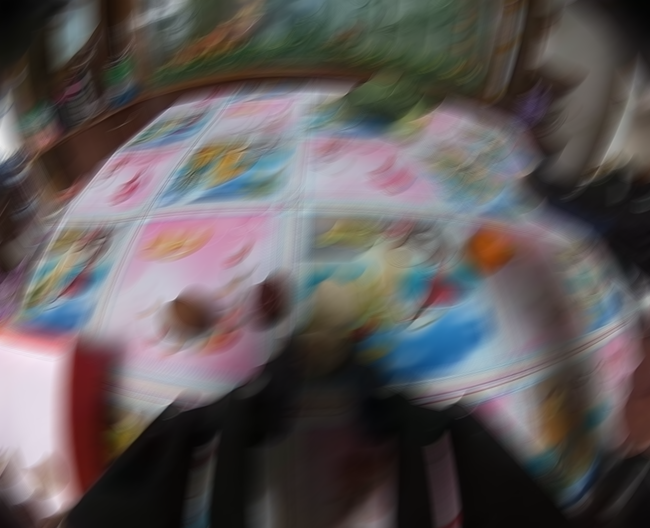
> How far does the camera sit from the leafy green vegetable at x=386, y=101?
270 mm
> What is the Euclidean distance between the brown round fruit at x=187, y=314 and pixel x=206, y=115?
375 mm
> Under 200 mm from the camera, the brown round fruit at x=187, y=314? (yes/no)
yes
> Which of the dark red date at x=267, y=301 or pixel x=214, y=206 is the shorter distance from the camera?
the dark red date at x=267, y=301
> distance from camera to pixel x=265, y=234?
173 mm
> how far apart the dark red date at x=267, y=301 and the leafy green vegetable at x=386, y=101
306 mm
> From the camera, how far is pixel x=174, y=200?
195 mm
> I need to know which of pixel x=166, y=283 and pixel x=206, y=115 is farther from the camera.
pixel x=206, y=115
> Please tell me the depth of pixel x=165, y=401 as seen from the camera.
103 mm
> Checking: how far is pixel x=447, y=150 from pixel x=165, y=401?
403 mm
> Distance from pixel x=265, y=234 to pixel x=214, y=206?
59 mm
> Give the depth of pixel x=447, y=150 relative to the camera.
290 mm
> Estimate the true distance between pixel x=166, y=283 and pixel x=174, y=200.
95 mm
